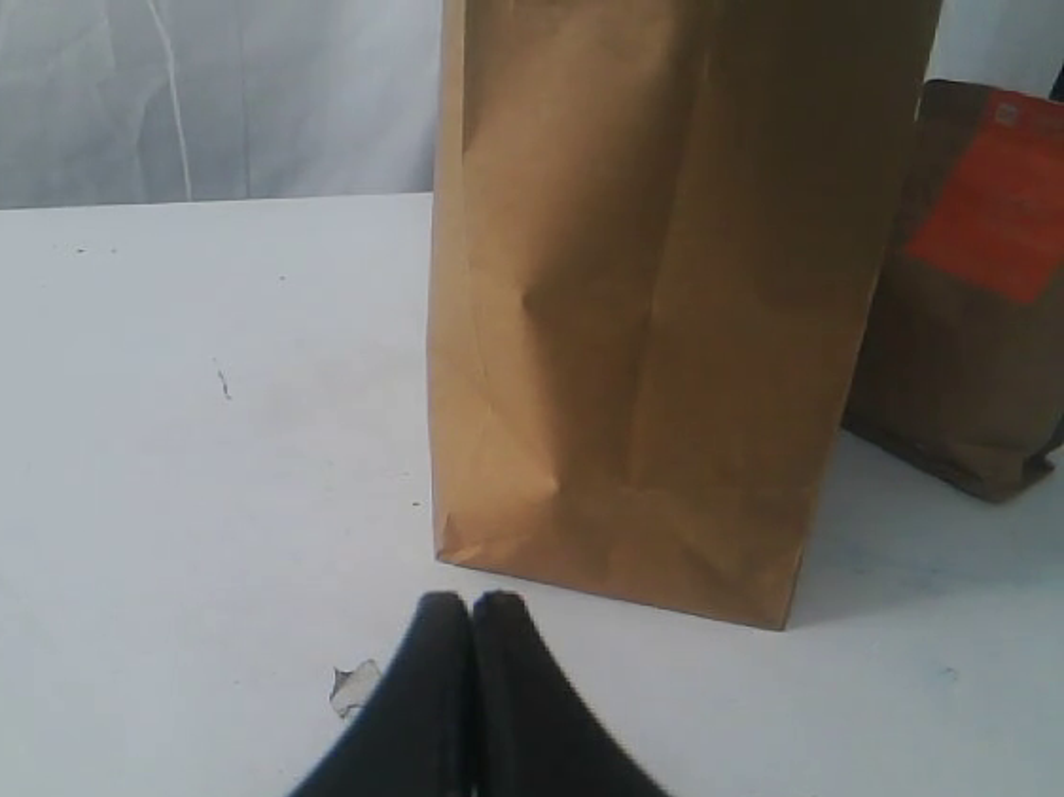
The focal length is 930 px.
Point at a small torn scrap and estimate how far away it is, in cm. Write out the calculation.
Location: (354, 686)
Endpoints: (331, 701), (376, 663)
Apparent span = sqrt((376 - 331)**2 + (701 - 663)**2) = 59 px
Actual span ~ 2.1 cm
Depth = focal length * actual span / apparent span = 930 * 2.1 / 59 = 33.1 cm
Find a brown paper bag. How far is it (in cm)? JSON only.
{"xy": [671, 175], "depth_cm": 26.3}
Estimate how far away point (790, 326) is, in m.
0.289
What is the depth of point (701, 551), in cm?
34.3
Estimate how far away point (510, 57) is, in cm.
26.2
